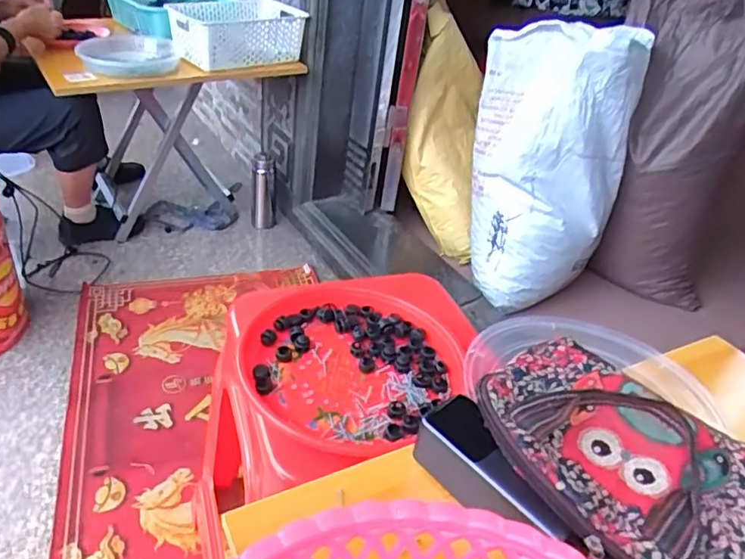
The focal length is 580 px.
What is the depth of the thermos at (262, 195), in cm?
167.5
